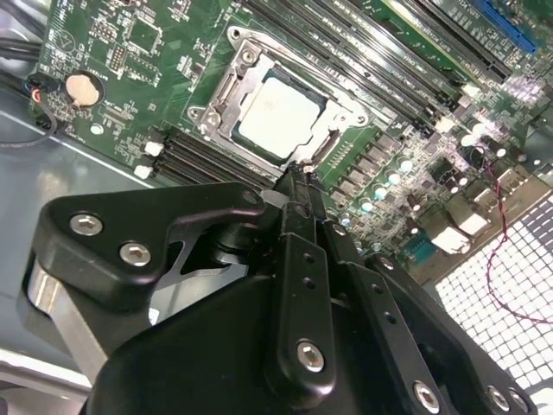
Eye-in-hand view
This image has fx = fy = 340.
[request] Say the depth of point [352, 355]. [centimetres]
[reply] ~7.6 cm
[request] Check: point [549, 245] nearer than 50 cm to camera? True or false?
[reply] True
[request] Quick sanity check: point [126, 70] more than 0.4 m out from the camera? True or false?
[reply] False
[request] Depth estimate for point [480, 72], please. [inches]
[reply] ~8.0 in
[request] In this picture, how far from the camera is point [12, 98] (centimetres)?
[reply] ~23.1 cm
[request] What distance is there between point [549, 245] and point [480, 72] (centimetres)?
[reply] ~11.0 cm
